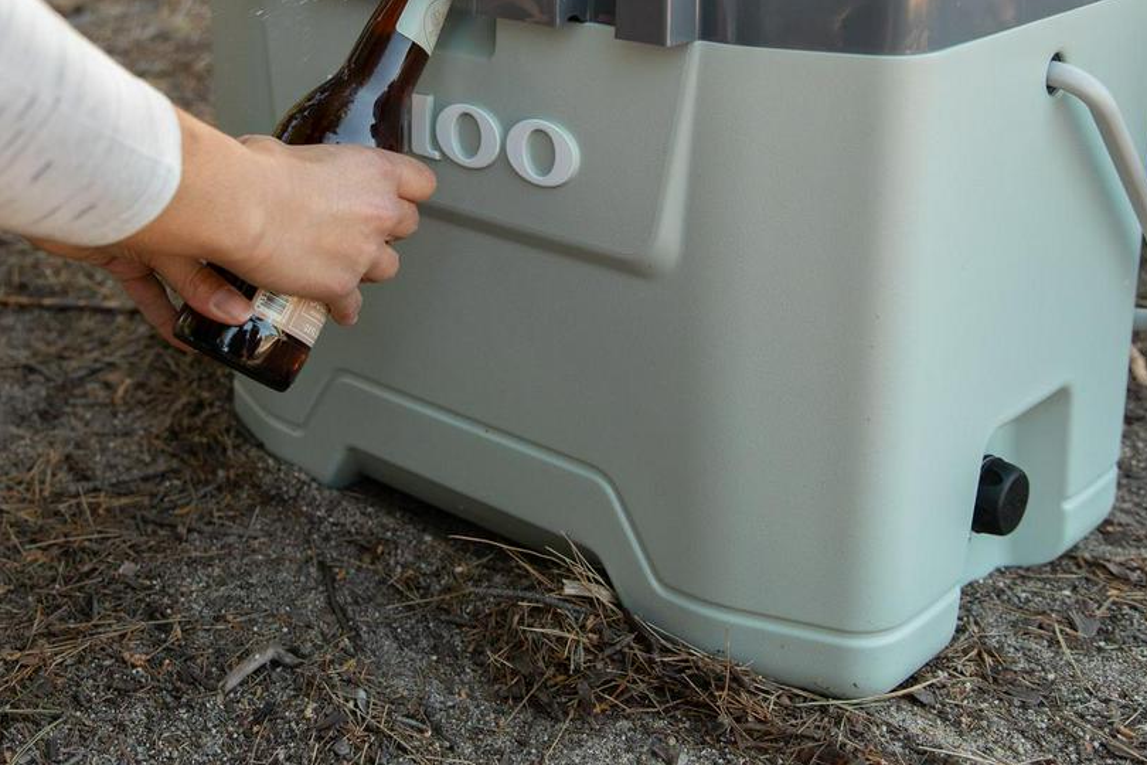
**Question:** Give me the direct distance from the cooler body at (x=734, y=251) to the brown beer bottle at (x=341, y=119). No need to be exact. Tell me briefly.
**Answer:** Somewhere around 22 cm.

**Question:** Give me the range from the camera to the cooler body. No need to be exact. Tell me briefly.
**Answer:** The depth is 95 cm.

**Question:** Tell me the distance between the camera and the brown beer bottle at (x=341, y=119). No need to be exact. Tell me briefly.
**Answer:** Roughly 105 cm from the viewpoint.

